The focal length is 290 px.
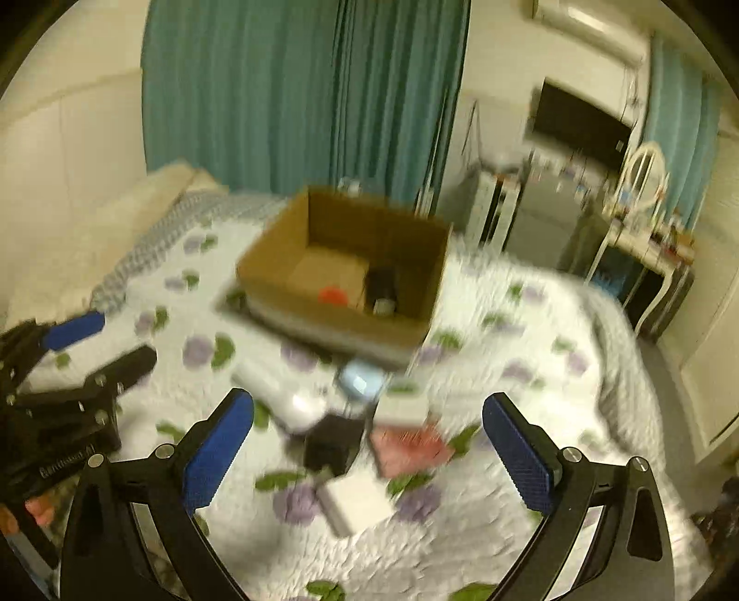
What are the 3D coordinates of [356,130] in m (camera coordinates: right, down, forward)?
(-0.093, -1.392, 1.894)

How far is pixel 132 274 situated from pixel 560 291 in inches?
29.91

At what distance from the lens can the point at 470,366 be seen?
0.31 meters

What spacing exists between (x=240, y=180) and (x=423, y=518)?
1556mm

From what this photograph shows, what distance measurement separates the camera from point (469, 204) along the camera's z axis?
63.55 inches

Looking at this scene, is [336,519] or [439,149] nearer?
[336,519]

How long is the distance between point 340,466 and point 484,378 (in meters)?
0.18

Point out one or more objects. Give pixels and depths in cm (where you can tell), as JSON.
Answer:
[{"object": "black cylinder", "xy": [380, 288], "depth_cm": 41.6}, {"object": "red packet", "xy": [410, 446], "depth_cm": 25.8}, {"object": "brown cardboard box", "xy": [295, 287]}, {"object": "black box", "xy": [333, 441], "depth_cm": 23.1}, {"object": "light blue case", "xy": [360, 381], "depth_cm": 31.7}, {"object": "white bottle", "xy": [281, 393], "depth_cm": 26.3}]

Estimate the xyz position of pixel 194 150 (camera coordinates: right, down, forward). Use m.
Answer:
(-0.772, -0.708, 0.945)

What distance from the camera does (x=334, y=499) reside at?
0.19 m

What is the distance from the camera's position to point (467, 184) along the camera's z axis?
183.1 cm

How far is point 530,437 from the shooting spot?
0.07 m

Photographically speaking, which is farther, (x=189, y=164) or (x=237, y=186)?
(x=237, y=186)

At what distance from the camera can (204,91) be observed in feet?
2.63

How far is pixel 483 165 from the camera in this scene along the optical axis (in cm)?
163.1

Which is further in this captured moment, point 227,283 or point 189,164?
point 189,164

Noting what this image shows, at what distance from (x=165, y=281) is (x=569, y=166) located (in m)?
2.22

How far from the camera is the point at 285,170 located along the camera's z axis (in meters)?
1.59
